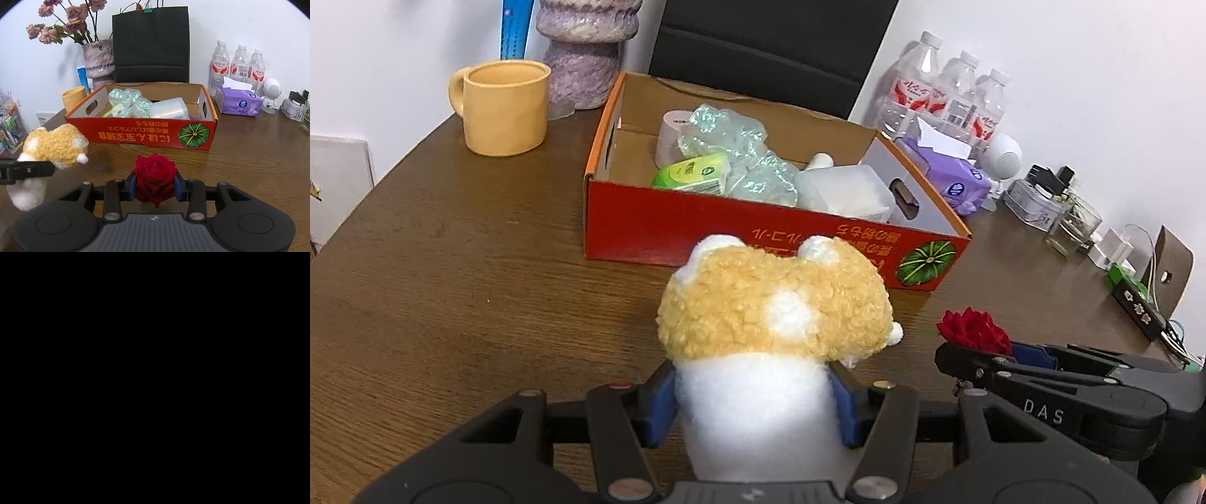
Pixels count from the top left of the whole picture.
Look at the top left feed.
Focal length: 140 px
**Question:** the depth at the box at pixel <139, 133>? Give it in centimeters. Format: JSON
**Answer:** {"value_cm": 28.2}

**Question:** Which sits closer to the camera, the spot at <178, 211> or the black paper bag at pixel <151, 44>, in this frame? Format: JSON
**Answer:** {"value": "spot at <178, 211>"}

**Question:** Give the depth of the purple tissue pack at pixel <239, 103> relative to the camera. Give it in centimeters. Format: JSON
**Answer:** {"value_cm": 37.3}

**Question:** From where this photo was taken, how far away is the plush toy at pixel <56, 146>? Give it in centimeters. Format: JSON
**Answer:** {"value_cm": 13.8}

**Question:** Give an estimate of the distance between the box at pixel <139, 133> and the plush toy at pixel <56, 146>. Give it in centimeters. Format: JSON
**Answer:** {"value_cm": 16.7}

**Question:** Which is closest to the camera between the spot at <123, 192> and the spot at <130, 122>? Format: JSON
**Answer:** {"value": "spot at <123, 192>"}

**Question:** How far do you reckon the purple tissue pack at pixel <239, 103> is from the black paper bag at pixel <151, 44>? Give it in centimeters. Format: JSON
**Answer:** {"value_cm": 32.5}

